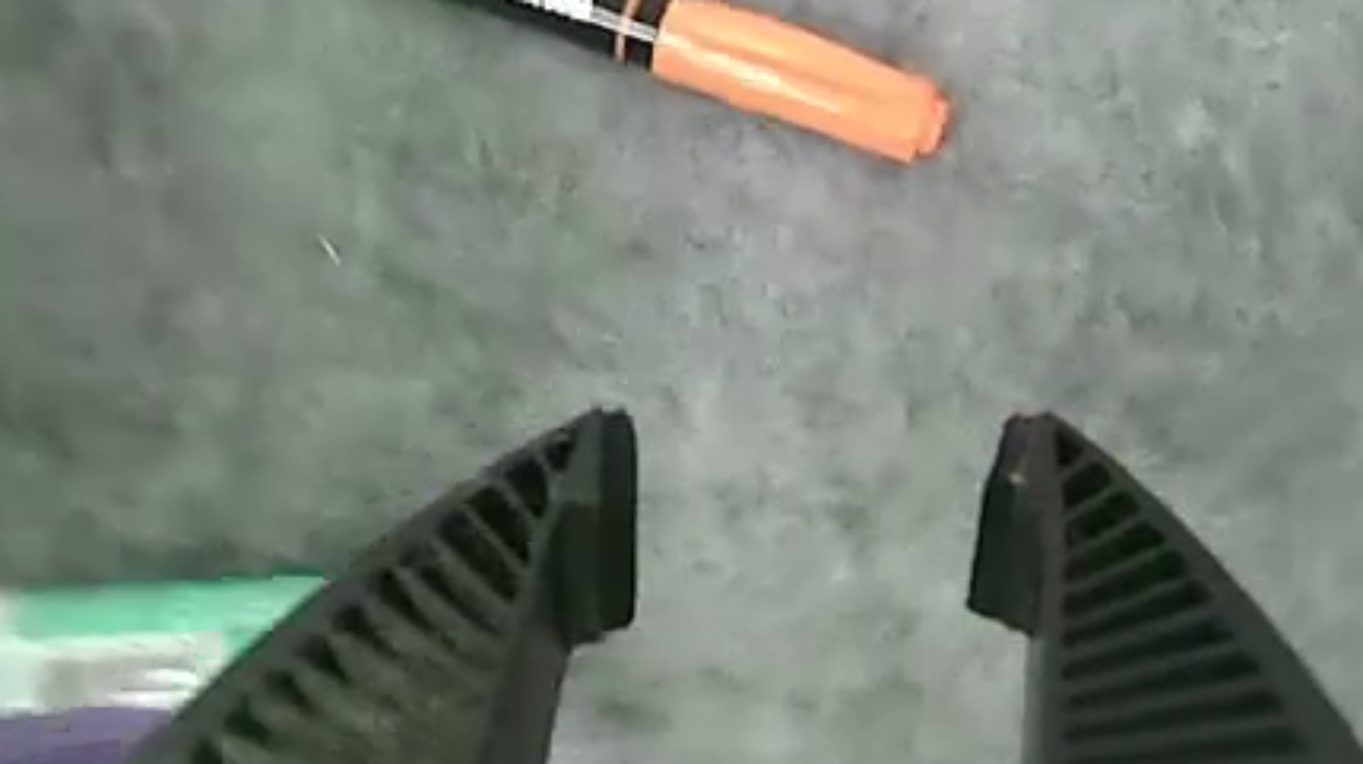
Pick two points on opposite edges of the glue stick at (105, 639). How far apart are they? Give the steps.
Actual size ~ 1.5 cm
Edge pixels: (101, 587), (111, 704)
Size in the image = sqrt((111 - 101)**2 + (704 - 587)**2) = 117 px
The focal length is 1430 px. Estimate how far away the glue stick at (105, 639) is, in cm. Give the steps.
Distance = focal length * actual size / size in the image = 1430 * 1.5 / 117 = 18.3 cm
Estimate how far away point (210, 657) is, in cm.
17.9
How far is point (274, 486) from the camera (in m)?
0.20
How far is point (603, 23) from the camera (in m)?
0.20
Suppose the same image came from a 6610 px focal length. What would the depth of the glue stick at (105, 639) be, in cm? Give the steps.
Distance = focal length * actual size / size in the image = 6610 * 1.5 / 117 = 84.7 cm
